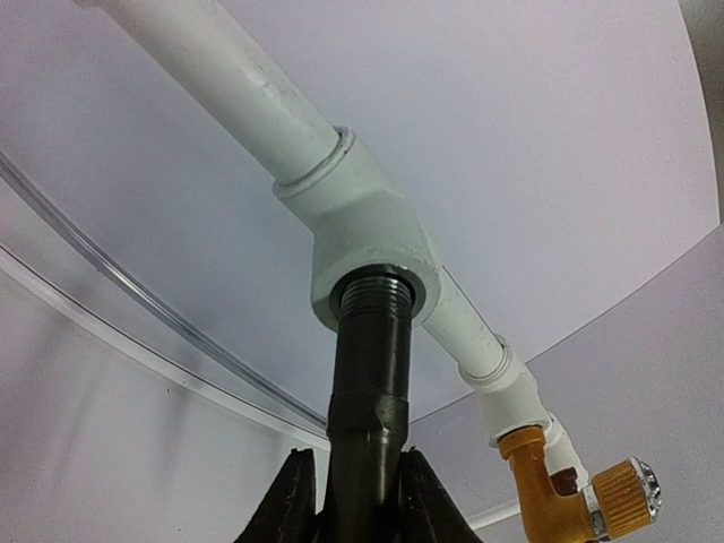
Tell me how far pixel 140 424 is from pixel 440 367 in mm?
528

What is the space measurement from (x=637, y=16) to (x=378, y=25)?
0.38 meters

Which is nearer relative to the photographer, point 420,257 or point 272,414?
point 420,257

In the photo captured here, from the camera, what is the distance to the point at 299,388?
0.71 m

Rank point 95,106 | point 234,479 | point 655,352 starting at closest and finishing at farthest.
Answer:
1. point 95,106
2. point 234,479
3. point 655,352

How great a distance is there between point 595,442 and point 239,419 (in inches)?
23.20

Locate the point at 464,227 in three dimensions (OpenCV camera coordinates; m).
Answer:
(0.157, -0.063, 0.538)

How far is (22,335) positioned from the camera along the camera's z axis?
31.0cm

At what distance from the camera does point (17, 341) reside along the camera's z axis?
0.991ft

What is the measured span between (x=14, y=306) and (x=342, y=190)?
42.4 centimetres

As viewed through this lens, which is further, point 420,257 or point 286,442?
point 286,442

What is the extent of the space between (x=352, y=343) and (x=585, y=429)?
669 millimetres

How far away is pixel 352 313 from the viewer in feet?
0.33

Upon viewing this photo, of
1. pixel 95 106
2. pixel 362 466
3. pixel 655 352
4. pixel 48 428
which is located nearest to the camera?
pixel 362 466

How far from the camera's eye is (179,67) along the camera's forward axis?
93 millimetres

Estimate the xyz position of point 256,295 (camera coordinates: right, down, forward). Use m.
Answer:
(-0.148, 0.036, 0.577)

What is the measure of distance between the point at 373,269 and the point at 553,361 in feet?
2.37

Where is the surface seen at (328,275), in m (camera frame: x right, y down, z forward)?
(-0.007, 0.001, 0.112)

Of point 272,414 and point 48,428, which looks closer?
point 48,428

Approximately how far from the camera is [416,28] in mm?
381

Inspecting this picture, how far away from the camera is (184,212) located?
19.20 inches

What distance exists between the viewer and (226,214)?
1.629ft

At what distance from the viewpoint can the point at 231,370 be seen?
602mm
